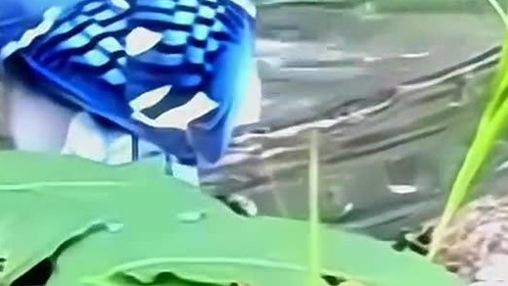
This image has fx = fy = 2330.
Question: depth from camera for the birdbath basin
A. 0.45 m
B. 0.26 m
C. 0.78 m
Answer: C

